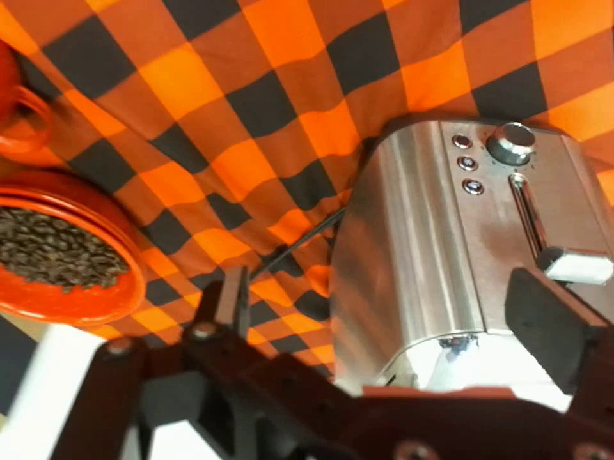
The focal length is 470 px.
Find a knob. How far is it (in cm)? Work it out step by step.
Pixel: (512, 143)
Endpoints: (491, 133), (532, 154)
Size in the image = sqrt((532 - 491)**2 + (154 - 133)**2) = 46 px
Actual size ~ 2.5 cm
Depth = focal length * actual size / size in the image = 470 * 2.5 / 46 = 25.5 cm
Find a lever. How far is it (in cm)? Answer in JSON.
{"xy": [578, 266], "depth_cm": 21.7}
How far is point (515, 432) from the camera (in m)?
0.087
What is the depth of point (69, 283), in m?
0.419
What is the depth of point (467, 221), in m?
0.242
